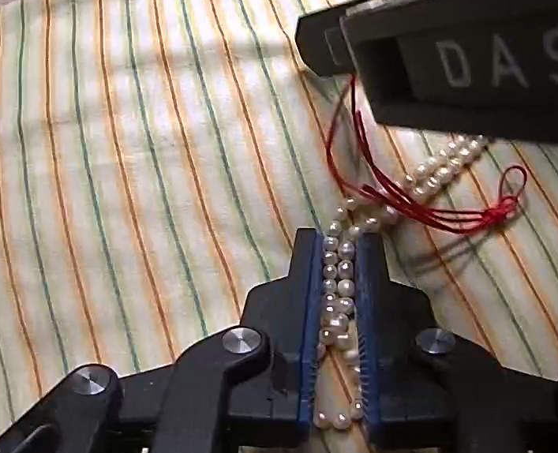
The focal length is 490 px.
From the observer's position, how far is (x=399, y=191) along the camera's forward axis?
12.3cm

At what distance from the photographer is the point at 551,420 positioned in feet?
0.209

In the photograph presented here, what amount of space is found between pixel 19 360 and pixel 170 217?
56mm

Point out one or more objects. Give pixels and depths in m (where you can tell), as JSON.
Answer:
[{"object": "pearl necklace", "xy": [343, 296]}, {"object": "striped cloth", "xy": [18, 177], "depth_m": 0.122}]

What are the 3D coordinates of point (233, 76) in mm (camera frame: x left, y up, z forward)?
(14, 42, 134)

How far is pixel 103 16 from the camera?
14.0 cm

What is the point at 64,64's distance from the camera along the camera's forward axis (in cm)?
13.3

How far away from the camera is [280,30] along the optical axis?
13.9 centimetres

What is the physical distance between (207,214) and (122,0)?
80mm

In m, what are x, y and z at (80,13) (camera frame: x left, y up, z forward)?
(0.067, 0.066, 0.140)

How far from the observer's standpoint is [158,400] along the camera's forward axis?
0.076 m

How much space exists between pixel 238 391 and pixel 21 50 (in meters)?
0.125

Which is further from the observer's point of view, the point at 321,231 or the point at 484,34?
the point at 321,231

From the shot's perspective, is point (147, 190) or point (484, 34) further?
point (147, 190)

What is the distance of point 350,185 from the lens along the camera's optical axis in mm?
124

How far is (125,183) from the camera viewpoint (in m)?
0.123

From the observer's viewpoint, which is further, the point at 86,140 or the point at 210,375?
the point at 86,140

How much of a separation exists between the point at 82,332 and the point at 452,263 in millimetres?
94
